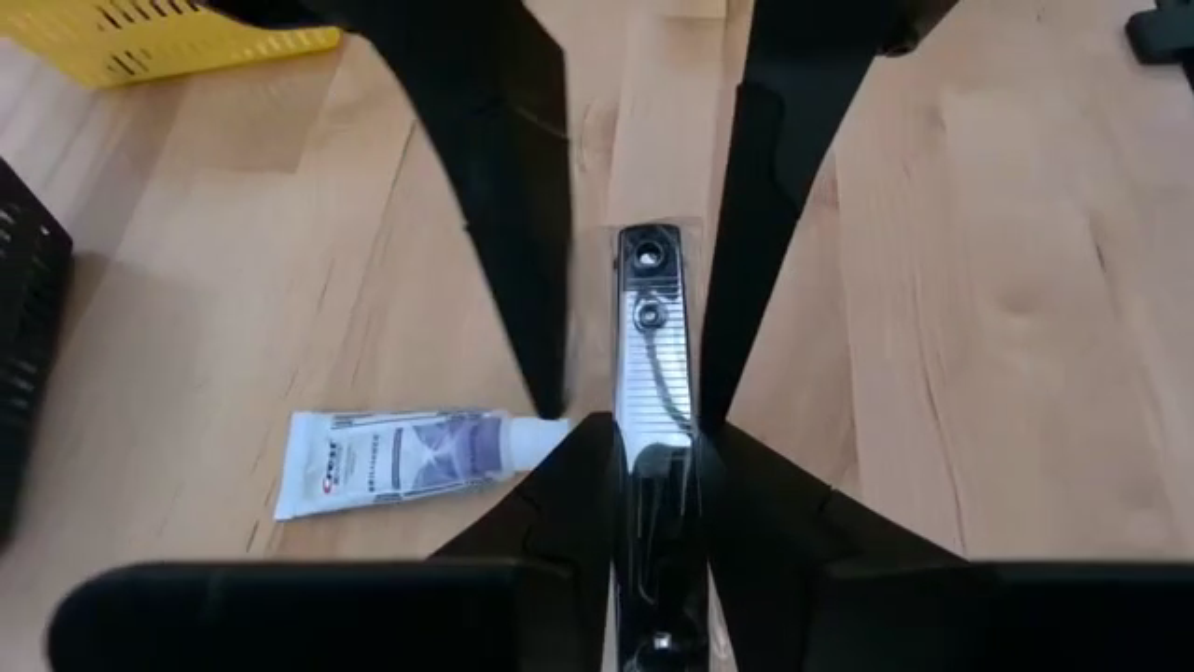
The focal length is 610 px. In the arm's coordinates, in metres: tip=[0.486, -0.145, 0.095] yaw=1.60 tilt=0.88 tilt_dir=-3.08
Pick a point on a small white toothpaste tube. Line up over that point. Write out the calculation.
Small white toothpaste tube: pixel (366, 458)
Going straight down, the gripper lands at: (658, 446)
Gap right in the picture ≈ -0.088 m
Gap up in the picture ≈ 0.027 m
Picture right, in the arm's axes = (cos(yaw), sin(yaw)) = (cos(1.60), sin(1.60)) = (-0.029, 1.000)
Picture up, in the arm's axes = (-sin(yaw), cos(yaw)) = (-1.000, -0.029)
Move = gap right × picture right + gap up × picture up = -0.088 × (-0.029, 1.000) + 0.027 × (-1.000, -0.029) = (-0.024, -0.089) m
Goal = tip + move = (0.486, -0.145) + (-0.024, -0.089) = (0.462, -0.234) m
Length of the move = √((-0.024)² + (-0.089)²) = 0.092 m
Lined up already (within 0.02 m)? 0.092 ≥ 0.02, so no
